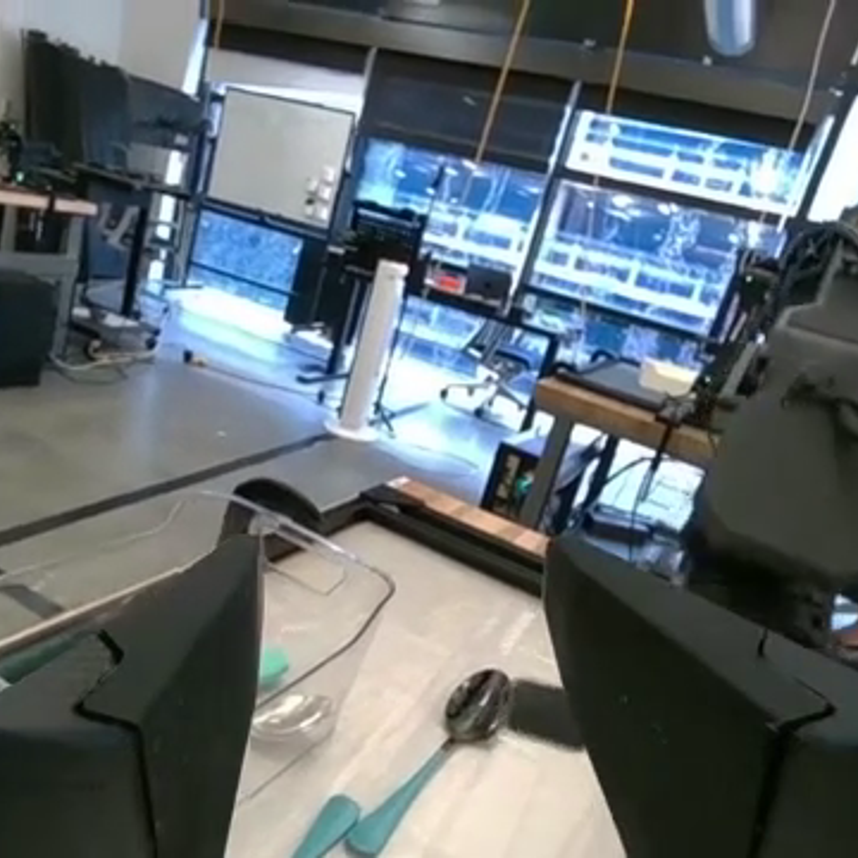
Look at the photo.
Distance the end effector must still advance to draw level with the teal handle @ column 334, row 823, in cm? 23.6cm
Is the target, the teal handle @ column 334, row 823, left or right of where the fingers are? left
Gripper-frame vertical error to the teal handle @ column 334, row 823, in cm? down by 29.7cm
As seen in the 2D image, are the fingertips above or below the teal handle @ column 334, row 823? above
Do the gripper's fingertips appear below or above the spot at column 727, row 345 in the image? below
